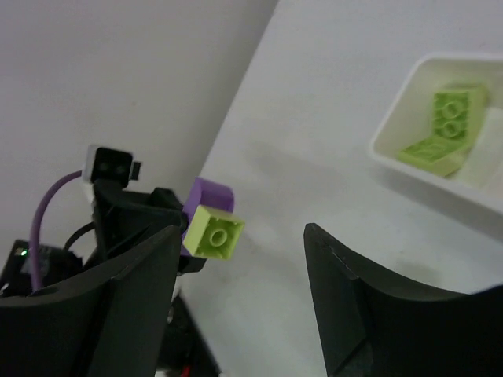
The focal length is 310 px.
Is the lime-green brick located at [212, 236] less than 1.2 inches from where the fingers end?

no

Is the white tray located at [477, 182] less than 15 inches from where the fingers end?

yes

